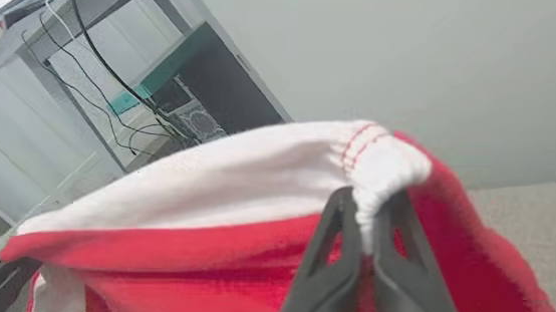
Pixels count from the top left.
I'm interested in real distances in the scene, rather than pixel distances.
Question: how far between pixel (547, 233) and pixel (286, 6)
Answer: A string stretched from pixel (547, 233) to pixel (286, 6) would measure 50.5 cm.

Question: Depth of pixel (66, 95) from the viewer?
Answer: From where the picture was taken, pixel (66, 95) is about 143.8 cm away.

Question: How far from pixel (323, 87) is pixel (1, 98)?
Answer: The vector from pixel (1, 98) to pixel (323, 87) has a length of 162.1 cm.

